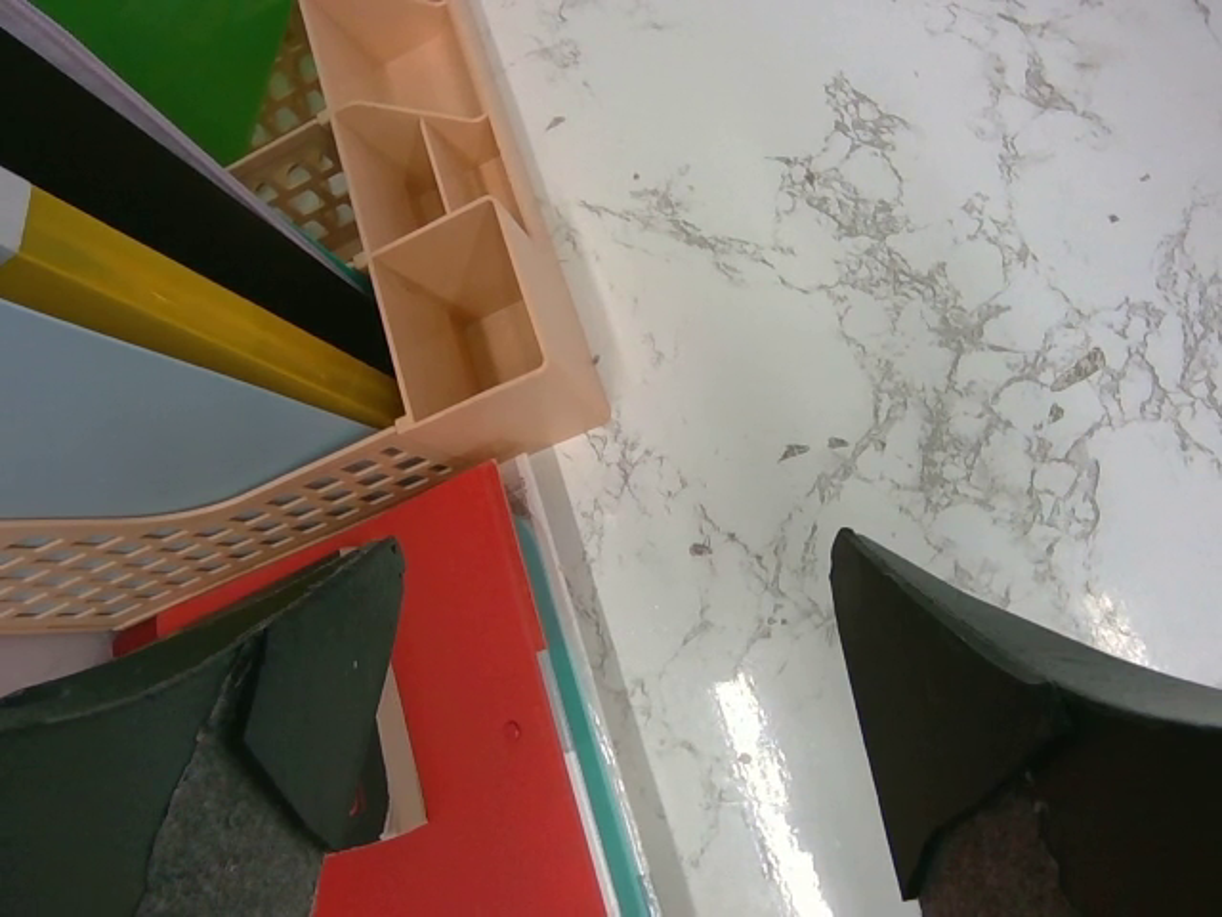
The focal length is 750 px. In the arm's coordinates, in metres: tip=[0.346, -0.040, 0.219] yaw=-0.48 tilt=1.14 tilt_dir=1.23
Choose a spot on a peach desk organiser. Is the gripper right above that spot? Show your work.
Peach desk organiser: at (493, 367)
Spot straight below the gripper: (751, 604)
Error right in the picture ~ -0.128 m
Error up in the picture ~ 0.124 m
Picture right, in the arm's axes = (cos(yaw), sin(yaw)) = (cos(-0.48), sin(-0.48)) = (0.887, -0.462)
Picture up, in the arm's axes = (-sin(yaw), cos(yaw)) = (0.462, 0.887)
Move = error right * picture right + error up * picture up = -0.128 * (0.887, -0.462) + 0.124 * (0.462, 0.887) = (-0.056, 0.169) m
Goal = tip + move = (0.346, -0.040) + (-0.056, 0.169) = (0.290, 0.129) m
Distance to move = sqrt((-0.056)**2 + 0.169**2) = 0.178 m
Lined up (within 0.02 m)? 0.178 >= 0.02, so no
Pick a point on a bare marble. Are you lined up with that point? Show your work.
Bare marble: at (892, 253)
Spot straight below the gripper: (751, 604)
Error right in the picture ~ 0.074 m
Error up in the picture ~ 0.160 m
Picture right, in the arm's axes = (cos(yaw), sin(yaw)) = (cos(-0.48), sin(-0.48)) = (0.887, -0.462)
Picture up, in the arm's axes = (-sin(yaw), cos(yaw)) = (0.462, 0.887)
Move = error right * picture right + error up * picture up = 0.074 * (0.887, -0.462) + 0.160 * (0.462, 0.887) = (0.140, 0.108) m
Goal = tip + move = (0.346, -0.040) + (0.140, 0.108) = (0.486, 0.068) m
Distance to move = sqrt(0.140**2 + 0.108**2) = 0.177 m
Lined up (within 0.02 m)? 0.177 >= 0.02, so no
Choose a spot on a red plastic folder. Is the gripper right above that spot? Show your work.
Red plastic folder: at (503, 849)
Spot straight below the gripper: (751, 604)
Error right in the picture ~ -0.102 m
Error up in the picture ~ -0.101 m
Picture right, in the arm's axes = (cos(yaw), sin(yaw)) = (cos(-0.48), sin(-0.48)) = (0.887, -0.462)
Picture up, in the arm's axes = (-sin(yaw), cos(yaw)) = (0.462, 0.887)
Move = error right * picture right + error up * picture up = -0.102 * (0.887, -0.462) + (-0.101) * (0.462, 0.887) = (-0.137, -0.042) m
Goal = tip + move = (0.346, -0.040) + (-0.137, -0.042) = (0.209, -0.082) m
Distance to move = sqrt((-0.137)**2 + (-0.042)**2) = 0.143 m
Lined up (within 0.02 m)? 0.143 >= 0.02, so no
